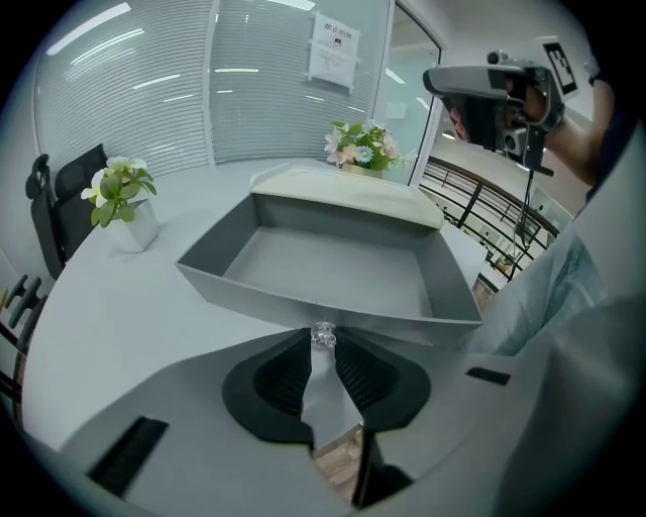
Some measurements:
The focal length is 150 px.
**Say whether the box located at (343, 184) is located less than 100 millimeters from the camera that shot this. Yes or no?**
No

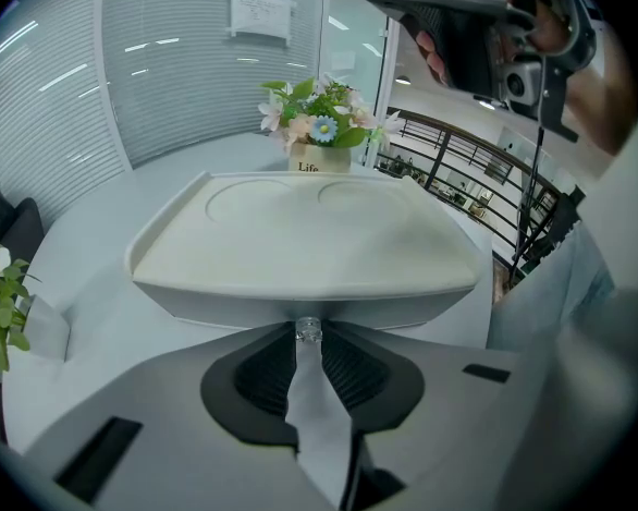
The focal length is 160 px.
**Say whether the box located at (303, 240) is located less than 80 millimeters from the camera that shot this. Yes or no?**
No

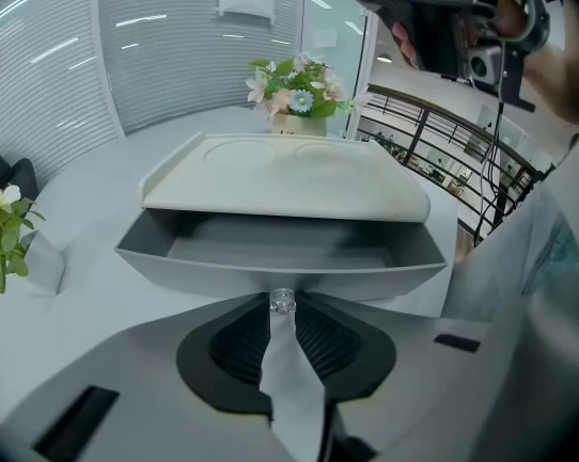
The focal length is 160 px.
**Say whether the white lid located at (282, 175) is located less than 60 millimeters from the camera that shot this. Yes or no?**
No

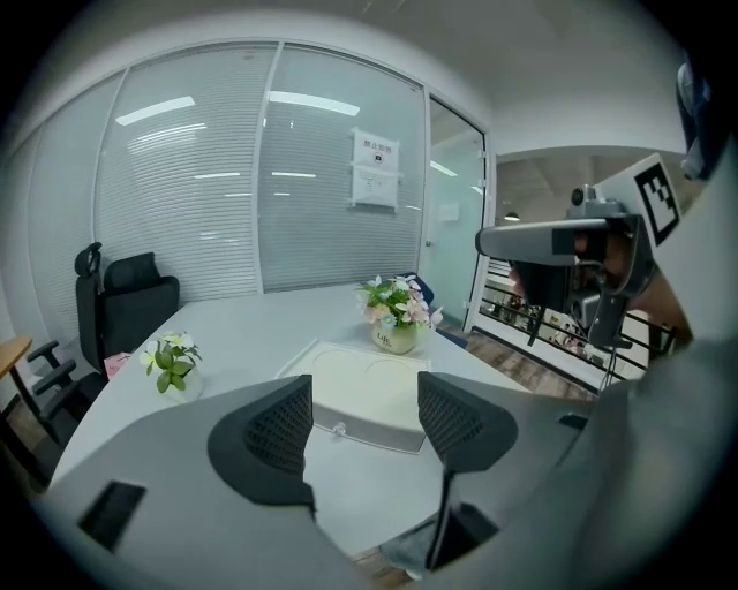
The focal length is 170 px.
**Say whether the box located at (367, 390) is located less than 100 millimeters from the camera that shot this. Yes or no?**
No

